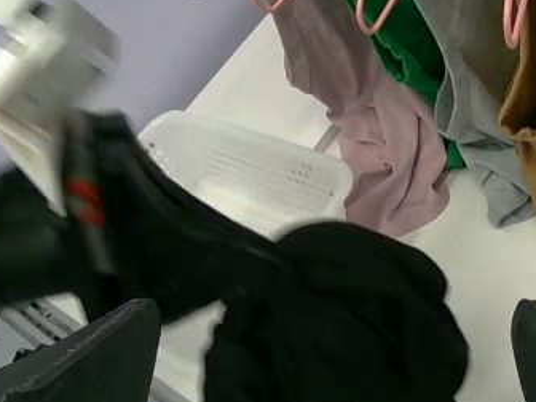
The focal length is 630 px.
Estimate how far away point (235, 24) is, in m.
1.085
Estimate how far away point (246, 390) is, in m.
0.348
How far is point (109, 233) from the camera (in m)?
0.263
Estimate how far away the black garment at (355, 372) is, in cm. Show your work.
True size ~ 14.3 cm
Edges: (214, 338), (454, 396)
Apparent size = sqrt((454 - 214)**2 + (396 - 338)**2) = 247 px
Depth = focal length * true size / apparent size = 630 * 14.3 / 247 = 36.5 cm
